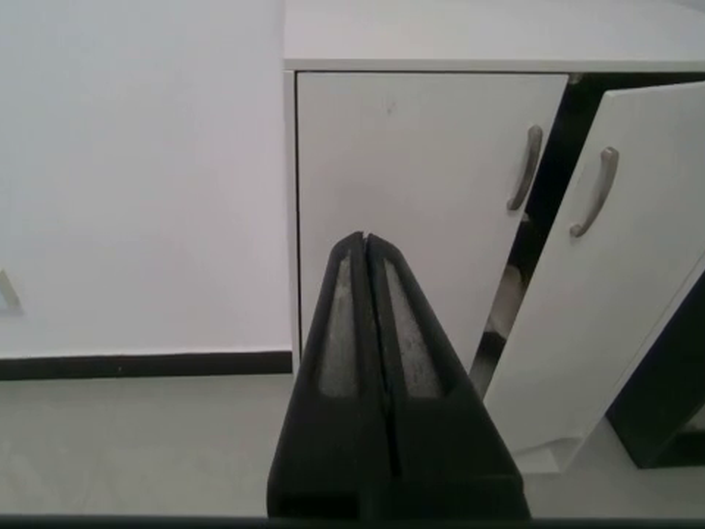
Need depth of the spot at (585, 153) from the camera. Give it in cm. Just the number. 49.8
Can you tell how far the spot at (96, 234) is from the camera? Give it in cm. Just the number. 81.5
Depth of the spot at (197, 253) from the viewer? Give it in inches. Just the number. 33.9
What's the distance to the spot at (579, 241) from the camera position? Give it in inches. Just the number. 22.4
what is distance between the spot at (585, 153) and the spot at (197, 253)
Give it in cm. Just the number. 63.8
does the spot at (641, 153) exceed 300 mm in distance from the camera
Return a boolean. True
